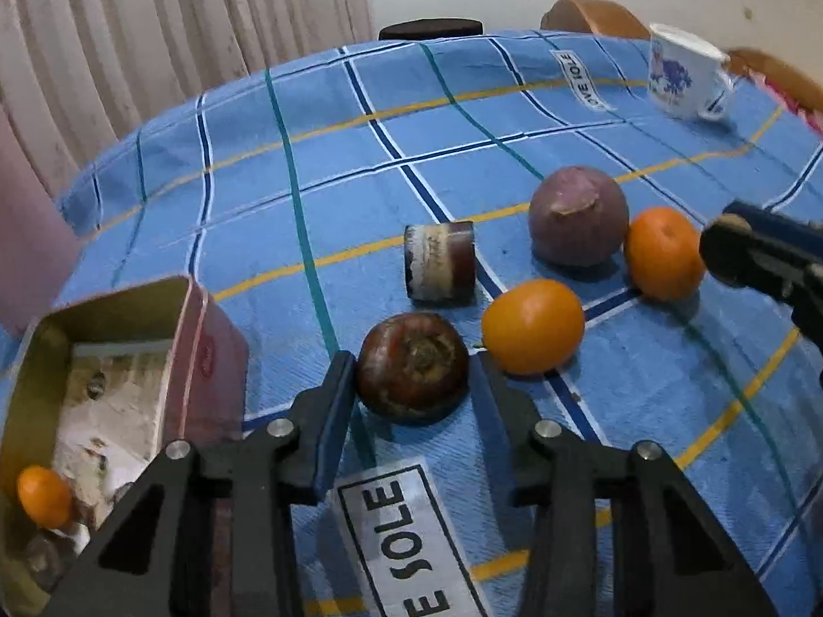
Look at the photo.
Determine the physical width of the metal tin @ (440, 259). (in centimeters) Digits only.

2.8

depth of the orange @ (535, 324)
(in centimeters) Digits only.

11.3

For the dark stool @ (424, 29) and the reddish-brown round fruit @ (411, 368), whose distance to the camera is larger?

dark stool

Need depth of the metal tin @ (440, 259) from the camera. (in centimeters) Digits only.

14.0

